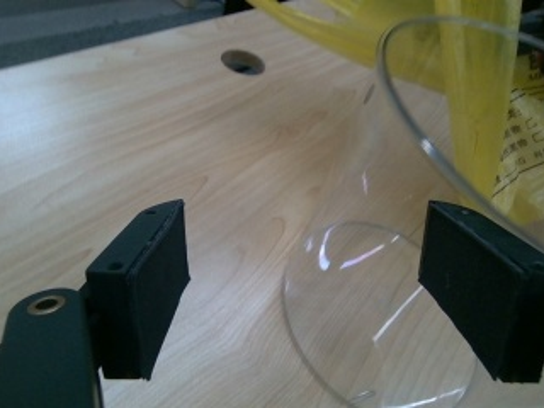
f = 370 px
Comparing the point at (252, 177) and the point at (412, 327), the more distant object is the point at (252, 177).
The point at (541, 75) appears at a camera distance of 27 centimetres.
Seen from the camera, the point at (334, 374) lies at a depth of 21 centimetres.
The point at (464, 237) has a depth from the camera of 8 centimetres.
The estimated distance from the point at (334, 374) to the point at (412, 327) is 7 centimetres.
By my estimate, the point at (22, 84) is 30 centimetres from the camera.
